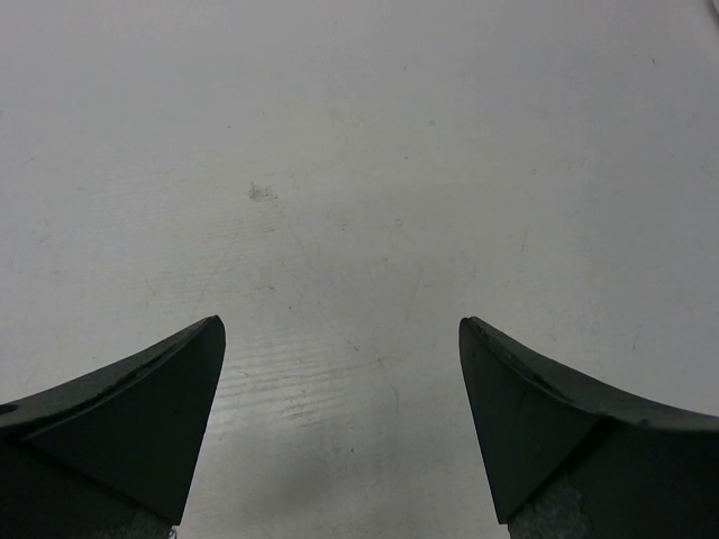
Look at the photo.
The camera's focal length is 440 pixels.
> I need to know which is nearer the camera, point x=458, y=447 or point x=706, y=271. Tell me briefly.
Closer: point x=458, y=447
> what depth is point x=589, y=346 at
Answer in a sentence.
It's about 29.3 cm away.
> At what distance from the camera does point x=498, y=149 appear? Answer in a sentence.
The depth is 33.5 cm.
